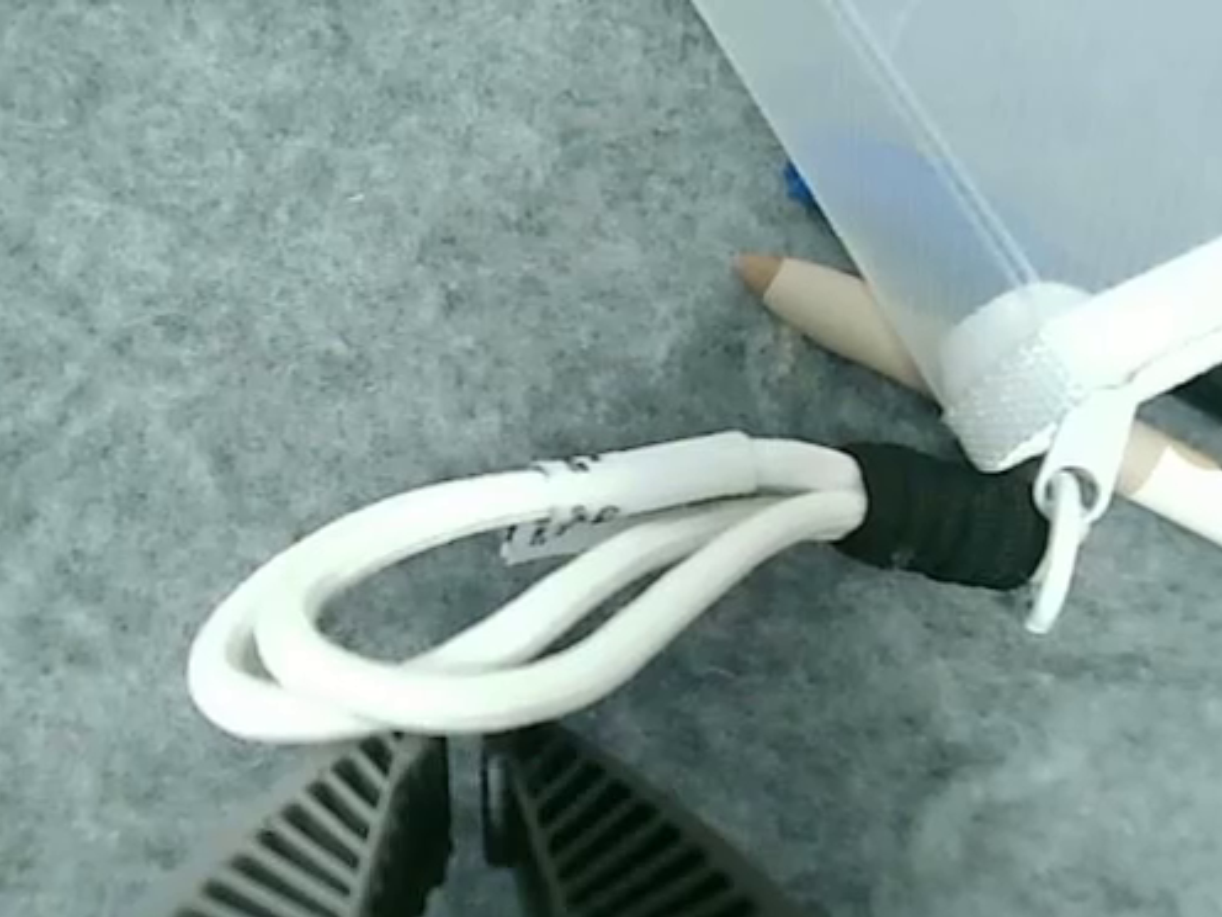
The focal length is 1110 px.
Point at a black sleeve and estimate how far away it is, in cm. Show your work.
Pixel: (949, 516)
Opposite edges: (935, 580), (949, 460)
Apparent size = √((949 - 935)² + (580 - 460)²) = 121 px
Physical size ≈ 1.5 cm
Depth = focal length × physical size / apparent size = 1110 × 1.5 / 121 = 13.8 cm
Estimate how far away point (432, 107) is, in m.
0.16
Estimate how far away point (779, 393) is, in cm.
15.5
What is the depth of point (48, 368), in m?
0.15
